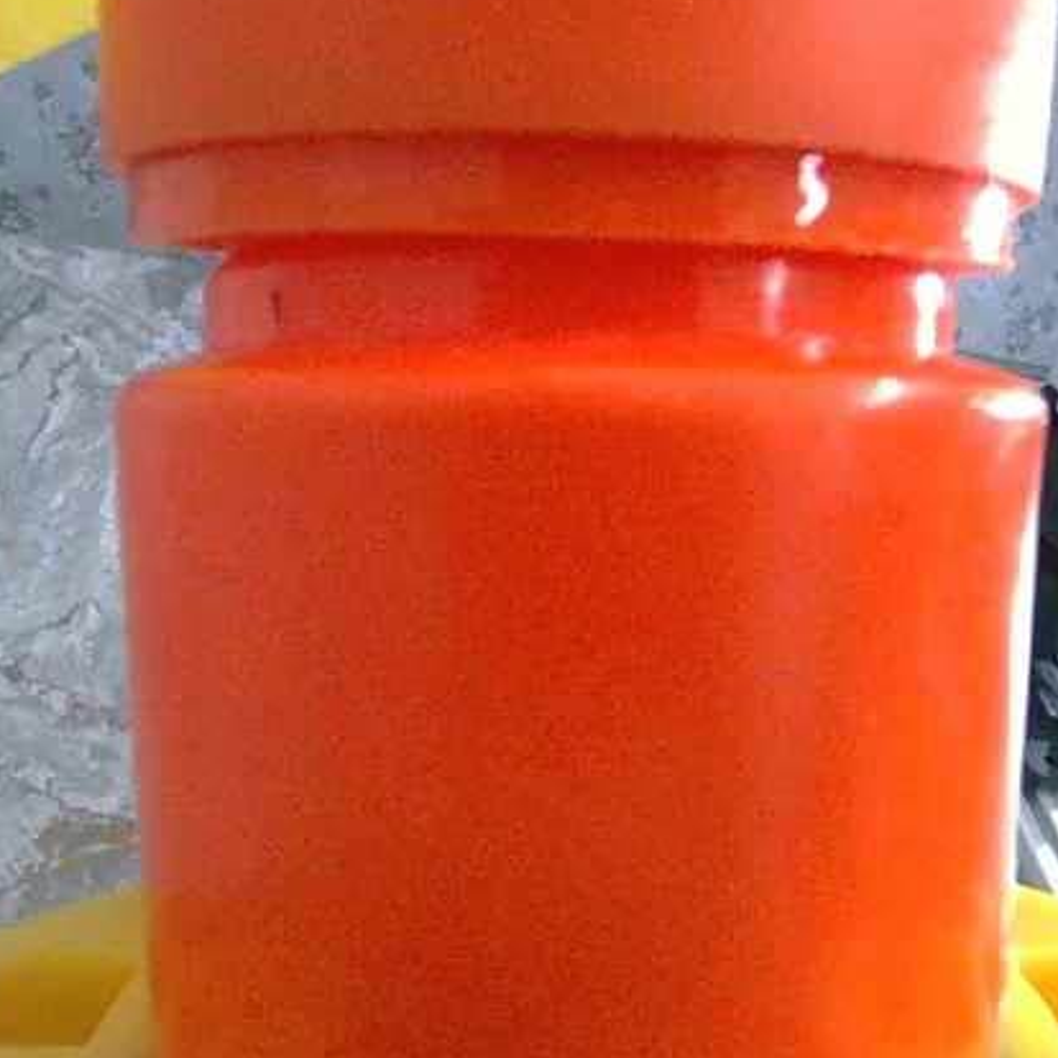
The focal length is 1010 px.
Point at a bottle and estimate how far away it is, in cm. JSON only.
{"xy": [576, 762], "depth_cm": 4.9}
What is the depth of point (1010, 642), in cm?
5.5
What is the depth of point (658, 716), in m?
0.05
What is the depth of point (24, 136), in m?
0.62
